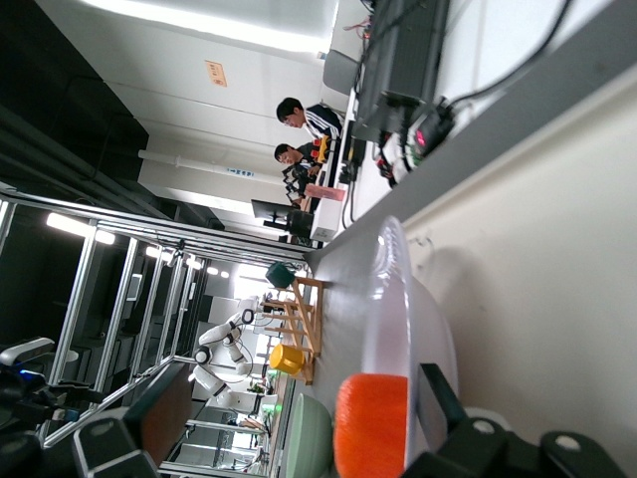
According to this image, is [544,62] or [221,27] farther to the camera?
[221,27]

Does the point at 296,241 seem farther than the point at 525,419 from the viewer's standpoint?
Yes

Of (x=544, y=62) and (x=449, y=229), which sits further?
(x=449, y=229)

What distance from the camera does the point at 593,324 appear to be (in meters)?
0.143

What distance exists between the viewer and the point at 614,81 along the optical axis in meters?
0.161

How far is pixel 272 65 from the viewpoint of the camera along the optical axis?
12.097ft

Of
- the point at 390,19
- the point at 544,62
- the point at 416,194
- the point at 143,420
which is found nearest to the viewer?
the point at 143,420

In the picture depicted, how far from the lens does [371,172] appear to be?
771mm

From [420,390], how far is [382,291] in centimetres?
21.8

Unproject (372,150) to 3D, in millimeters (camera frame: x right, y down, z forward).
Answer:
(103, -183, 788)

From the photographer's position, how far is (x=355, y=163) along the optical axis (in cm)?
91.7

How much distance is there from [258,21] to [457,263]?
138.75 inches

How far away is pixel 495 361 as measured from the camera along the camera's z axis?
0.662ft

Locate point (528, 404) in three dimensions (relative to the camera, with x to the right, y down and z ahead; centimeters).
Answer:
(9.2, 7.3, 17.0)

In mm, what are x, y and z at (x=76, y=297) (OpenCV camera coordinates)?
(-1336, 309, 2074)

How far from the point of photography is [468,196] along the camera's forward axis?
26.6 cm

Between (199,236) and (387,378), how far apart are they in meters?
1.364

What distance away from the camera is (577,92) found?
18.3 cm

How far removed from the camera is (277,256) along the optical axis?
1530 millimetres

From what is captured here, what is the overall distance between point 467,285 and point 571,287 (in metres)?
0.092

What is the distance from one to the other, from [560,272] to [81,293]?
2.409 metres

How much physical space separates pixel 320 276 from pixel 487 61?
95.9 centimetres

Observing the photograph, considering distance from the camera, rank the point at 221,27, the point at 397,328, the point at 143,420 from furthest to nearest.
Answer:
the point at 221,27 > the point at 397,328 > the point at 143,420
